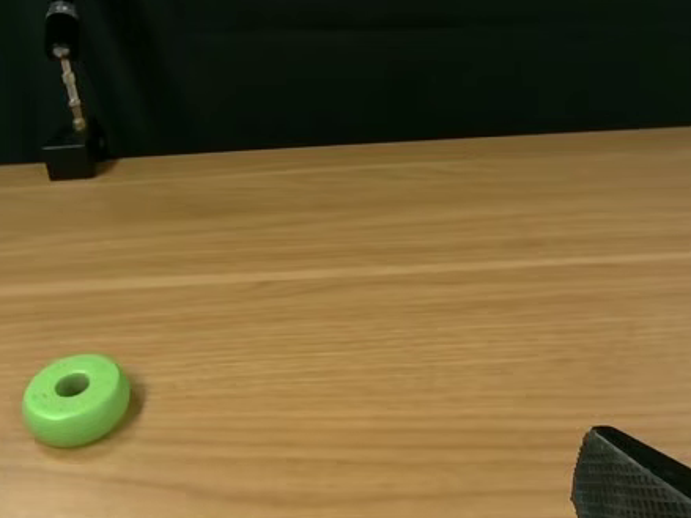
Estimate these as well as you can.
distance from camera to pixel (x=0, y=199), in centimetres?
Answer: I'd estimate 53.2 cm.
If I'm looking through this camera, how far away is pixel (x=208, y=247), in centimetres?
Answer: I'd say 45.5 cm.
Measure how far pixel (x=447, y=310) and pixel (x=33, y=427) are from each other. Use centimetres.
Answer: 24.4 cm or so.
